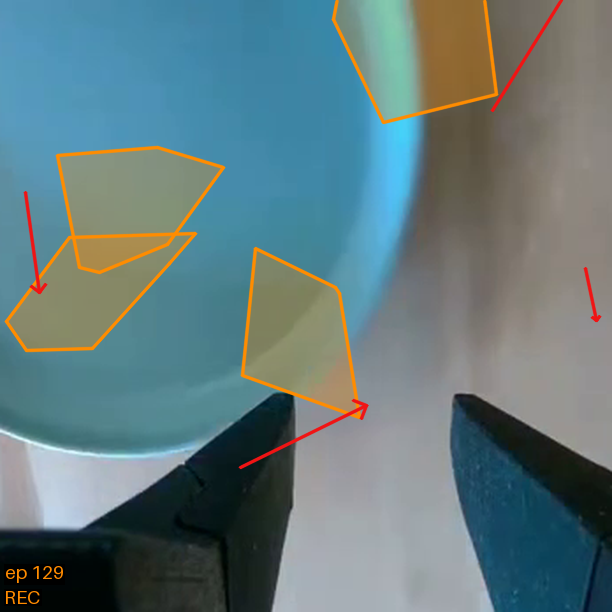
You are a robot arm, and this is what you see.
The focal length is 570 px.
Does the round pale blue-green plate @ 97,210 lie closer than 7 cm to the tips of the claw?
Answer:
no
